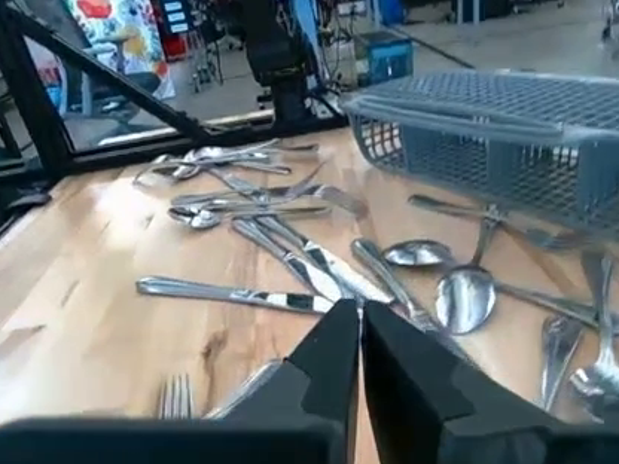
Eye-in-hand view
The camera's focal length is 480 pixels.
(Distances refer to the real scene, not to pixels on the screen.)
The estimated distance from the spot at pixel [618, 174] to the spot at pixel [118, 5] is 416.2cm.
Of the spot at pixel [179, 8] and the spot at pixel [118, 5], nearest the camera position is the spot at pixel [179, 8].
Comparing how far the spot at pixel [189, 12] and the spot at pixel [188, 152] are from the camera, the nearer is the spot at pixel [188, 152].
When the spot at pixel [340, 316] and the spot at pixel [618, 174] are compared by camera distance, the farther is the spot at pixel [618, 174].
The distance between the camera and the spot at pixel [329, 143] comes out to 67.6cm.
